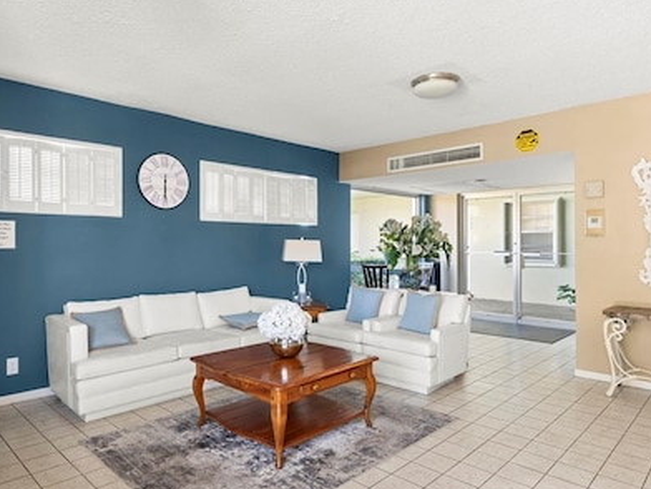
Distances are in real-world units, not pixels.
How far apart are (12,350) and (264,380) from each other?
2416mm

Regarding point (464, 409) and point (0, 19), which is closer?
point (0, 19)

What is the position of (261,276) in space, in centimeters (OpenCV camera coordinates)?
(-84, 42, 583)

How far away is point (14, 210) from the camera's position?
372 centimetres

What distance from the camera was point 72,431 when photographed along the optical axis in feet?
10.1

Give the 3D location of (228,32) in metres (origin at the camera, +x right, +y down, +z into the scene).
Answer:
(-0.64, -1.37, 3.01)

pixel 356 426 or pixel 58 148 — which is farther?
pixel 58 148

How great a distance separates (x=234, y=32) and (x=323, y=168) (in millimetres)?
3847

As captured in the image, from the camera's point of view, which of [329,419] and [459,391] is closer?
[329,419]

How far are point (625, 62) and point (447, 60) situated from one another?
52.3 inches

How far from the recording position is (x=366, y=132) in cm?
578

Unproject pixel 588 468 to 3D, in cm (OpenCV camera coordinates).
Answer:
(155, 133, 281)

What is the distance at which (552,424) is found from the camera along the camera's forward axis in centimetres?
347

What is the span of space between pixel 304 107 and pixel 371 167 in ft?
6.98

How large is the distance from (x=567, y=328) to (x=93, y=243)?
6.73 meters

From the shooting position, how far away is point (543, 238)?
8082 mm

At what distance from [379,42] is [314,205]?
3.55 metres

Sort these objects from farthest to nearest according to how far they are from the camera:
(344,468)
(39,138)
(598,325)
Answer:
(598,325), (39,138), (344,468)

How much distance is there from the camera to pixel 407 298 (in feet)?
15.5

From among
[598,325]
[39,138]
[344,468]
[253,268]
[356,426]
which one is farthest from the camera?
[253,268]

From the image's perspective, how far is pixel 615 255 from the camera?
461 centimetres

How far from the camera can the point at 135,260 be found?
453 cm

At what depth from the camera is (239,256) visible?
5567 mm
